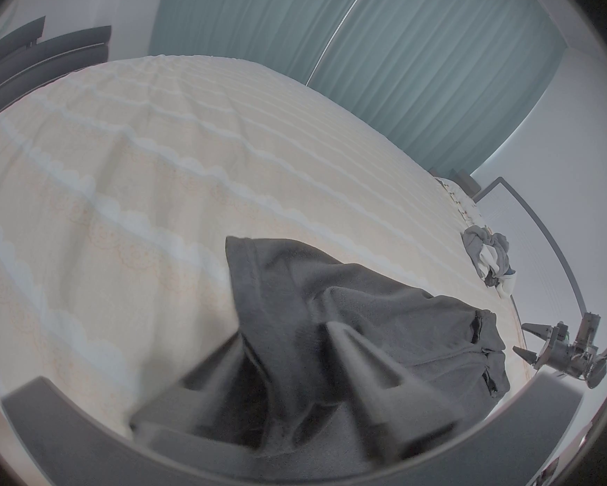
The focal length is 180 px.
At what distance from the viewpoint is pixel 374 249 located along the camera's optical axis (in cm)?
20.2

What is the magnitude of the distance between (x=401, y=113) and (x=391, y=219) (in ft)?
4.787

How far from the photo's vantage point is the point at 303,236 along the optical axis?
0.157m

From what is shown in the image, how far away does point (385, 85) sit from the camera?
1.009m

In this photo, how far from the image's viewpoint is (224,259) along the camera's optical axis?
110 millimetres

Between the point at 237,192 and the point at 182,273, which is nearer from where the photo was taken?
the point at 182,273

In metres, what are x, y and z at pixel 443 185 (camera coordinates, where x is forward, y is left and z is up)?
(1.128, -1.059, 0.418)

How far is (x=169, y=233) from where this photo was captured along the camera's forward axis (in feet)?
0.326

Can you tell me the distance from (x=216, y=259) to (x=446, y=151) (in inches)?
77.46

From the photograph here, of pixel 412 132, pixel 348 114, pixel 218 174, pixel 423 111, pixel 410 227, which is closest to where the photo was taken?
pixel 218 174

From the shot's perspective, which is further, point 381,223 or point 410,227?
point 410,227

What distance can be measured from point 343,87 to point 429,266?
57.69 inches

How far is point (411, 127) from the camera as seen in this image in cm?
120.6

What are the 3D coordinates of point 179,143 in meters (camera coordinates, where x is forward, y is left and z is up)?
(0.140, 0.121, 0.098)

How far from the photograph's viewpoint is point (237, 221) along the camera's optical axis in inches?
5.15

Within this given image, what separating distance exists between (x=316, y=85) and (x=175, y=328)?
1.618 m

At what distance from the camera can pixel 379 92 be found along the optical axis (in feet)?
3.492

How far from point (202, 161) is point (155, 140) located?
0.192 feet

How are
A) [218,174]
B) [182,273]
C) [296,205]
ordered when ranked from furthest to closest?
[296,205], [218,174], [182,273]

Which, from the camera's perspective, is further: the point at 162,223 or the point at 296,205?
the point at 296,205

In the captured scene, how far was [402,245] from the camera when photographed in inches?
9.64

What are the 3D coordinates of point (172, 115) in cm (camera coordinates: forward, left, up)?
(15.6, 15.7, 15.4)

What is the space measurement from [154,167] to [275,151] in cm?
14.4
